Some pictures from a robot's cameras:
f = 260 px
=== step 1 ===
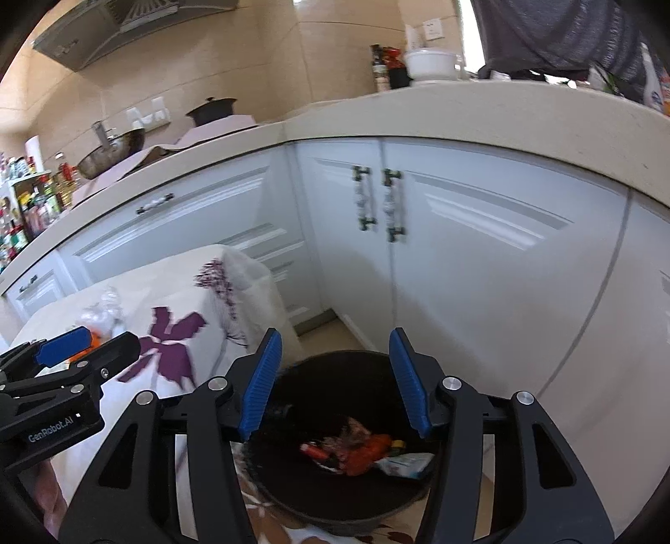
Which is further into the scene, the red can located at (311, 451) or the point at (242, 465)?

red can located at (311, 451)

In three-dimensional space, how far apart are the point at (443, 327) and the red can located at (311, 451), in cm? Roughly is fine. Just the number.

31

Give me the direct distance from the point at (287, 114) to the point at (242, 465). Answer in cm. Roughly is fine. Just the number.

110

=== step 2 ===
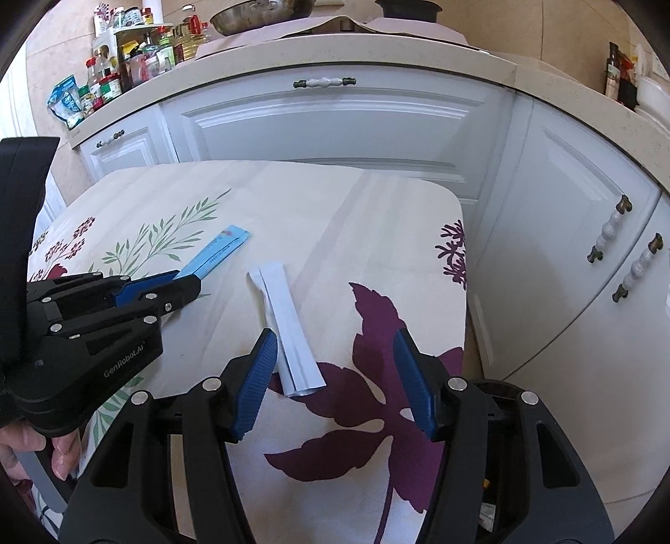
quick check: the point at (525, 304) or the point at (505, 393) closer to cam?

point at (505, 393)

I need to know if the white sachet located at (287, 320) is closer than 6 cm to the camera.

Nope

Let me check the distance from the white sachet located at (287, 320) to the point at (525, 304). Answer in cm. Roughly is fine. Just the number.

53

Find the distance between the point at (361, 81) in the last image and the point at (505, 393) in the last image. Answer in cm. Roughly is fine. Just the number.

52

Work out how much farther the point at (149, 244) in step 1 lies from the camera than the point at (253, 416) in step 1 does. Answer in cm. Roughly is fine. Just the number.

51

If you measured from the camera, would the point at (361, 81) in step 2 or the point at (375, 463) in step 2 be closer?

point at (375, 463) in step 2

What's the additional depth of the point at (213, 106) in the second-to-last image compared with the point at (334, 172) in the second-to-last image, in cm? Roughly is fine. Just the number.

17

